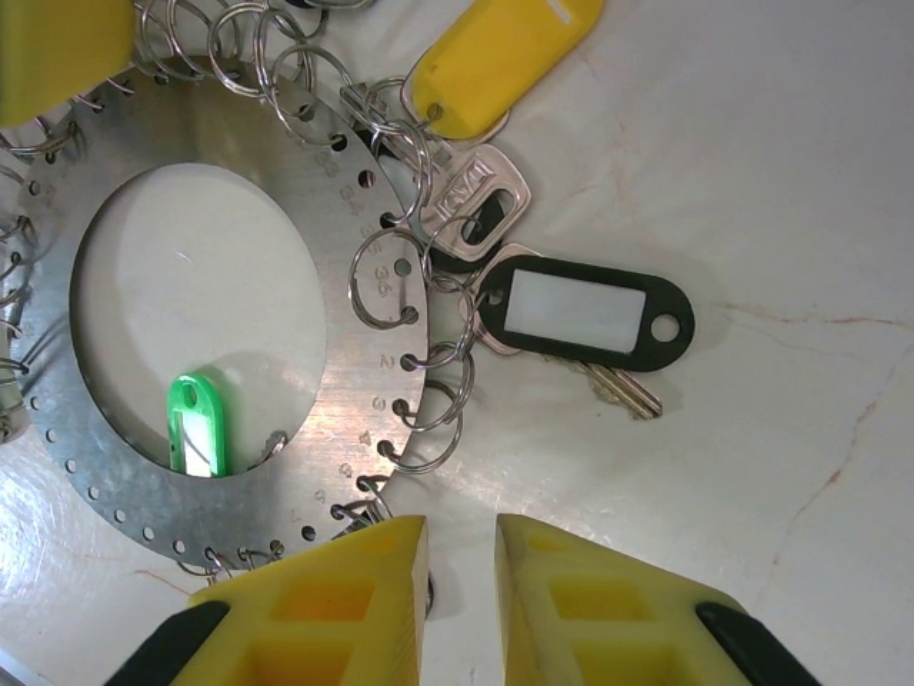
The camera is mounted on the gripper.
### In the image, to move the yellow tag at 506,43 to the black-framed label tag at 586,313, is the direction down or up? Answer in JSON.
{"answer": "down"}

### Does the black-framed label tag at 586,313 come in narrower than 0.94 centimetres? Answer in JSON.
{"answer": false}

